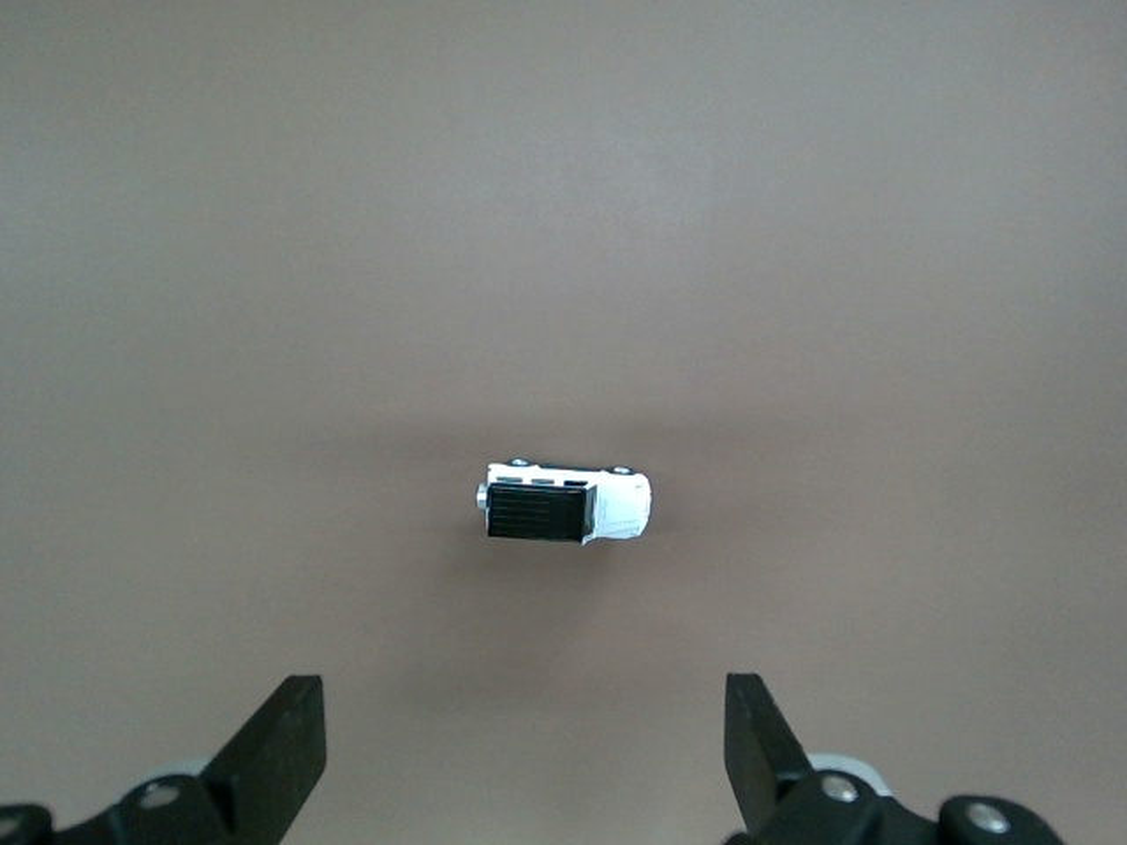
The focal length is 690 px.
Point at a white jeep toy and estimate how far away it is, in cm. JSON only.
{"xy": [530, 500], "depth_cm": 49.6}
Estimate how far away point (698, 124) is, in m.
0.491
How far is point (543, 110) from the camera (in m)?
0.491
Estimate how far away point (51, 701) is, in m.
0.591
